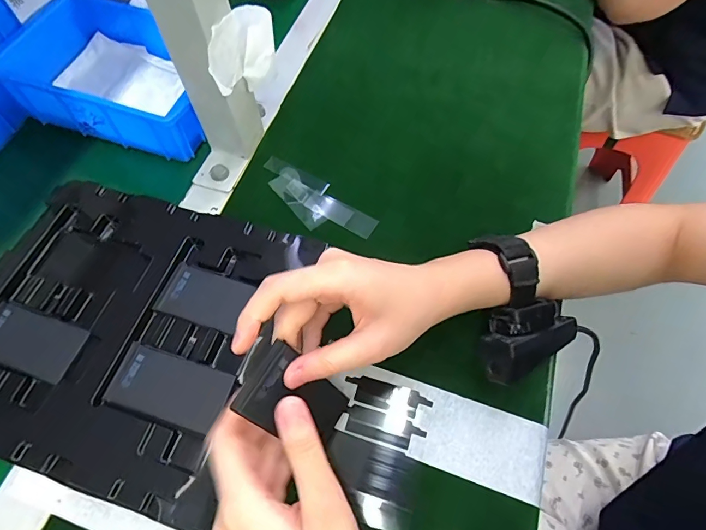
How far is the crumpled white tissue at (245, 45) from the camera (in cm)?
34.2
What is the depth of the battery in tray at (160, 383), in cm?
31.1
